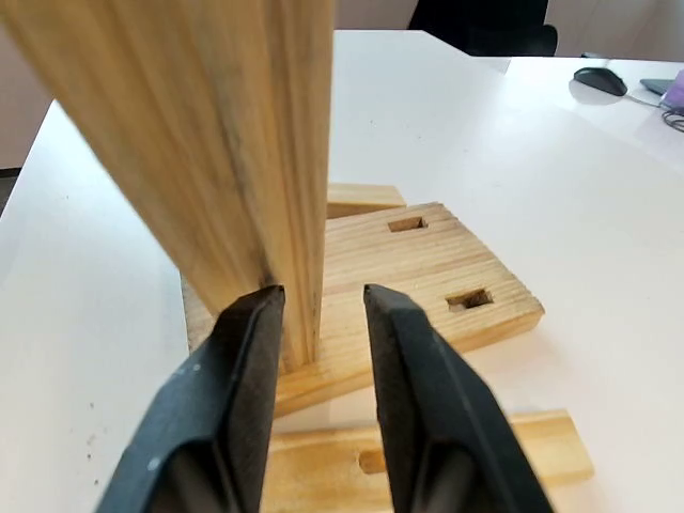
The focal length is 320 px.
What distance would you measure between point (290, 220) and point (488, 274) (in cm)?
18.8

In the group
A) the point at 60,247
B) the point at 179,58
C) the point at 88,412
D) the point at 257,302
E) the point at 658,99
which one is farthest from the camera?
the point at 658,99

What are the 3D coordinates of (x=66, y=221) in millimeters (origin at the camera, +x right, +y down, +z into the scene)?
(-236, -47, 286)

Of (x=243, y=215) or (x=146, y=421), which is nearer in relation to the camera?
(x=146, y=421)

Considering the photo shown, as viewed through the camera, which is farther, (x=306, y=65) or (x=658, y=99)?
(x=658, y=99)

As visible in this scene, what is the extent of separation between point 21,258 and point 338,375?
270 millimetres

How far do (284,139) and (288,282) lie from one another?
0.05 m

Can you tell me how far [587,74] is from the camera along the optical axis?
0.64 m

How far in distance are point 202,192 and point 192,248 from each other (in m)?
0.02

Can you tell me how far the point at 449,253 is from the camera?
24.5 centimetres

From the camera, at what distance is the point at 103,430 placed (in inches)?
6.94

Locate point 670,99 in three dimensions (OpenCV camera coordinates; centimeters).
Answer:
(62.1, -32.4, 58.6)

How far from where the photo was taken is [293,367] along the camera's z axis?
0.17 meters

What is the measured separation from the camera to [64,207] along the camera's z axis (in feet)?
0.97

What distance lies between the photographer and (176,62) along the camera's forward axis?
57 mm

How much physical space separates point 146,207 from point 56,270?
9.68 inches

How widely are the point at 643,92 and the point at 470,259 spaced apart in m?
0.76

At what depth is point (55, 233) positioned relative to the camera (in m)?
0.28

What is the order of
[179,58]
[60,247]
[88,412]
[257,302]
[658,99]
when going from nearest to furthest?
[179,58] < [257,302] < [88,412] < [60,247] < [658,99]

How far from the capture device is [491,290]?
0.22 meters

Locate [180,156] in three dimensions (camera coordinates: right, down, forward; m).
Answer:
(-0.032, -0.024, 0.066)

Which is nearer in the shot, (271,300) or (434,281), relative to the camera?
(271,300)

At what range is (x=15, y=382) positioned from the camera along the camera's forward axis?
0.623ft
